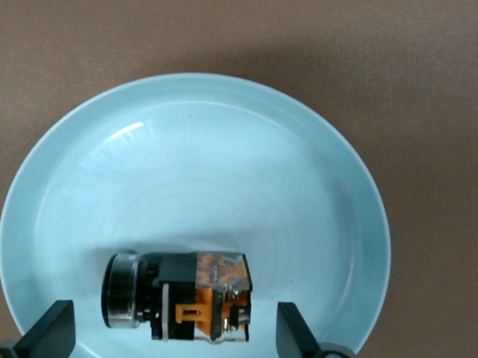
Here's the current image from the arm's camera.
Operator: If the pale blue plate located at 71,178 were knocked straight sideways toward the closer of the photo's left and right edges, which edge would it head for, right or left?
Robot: Left.
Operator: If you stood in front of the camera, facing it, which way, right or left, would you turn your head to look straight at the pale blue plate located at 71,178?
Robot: Right.
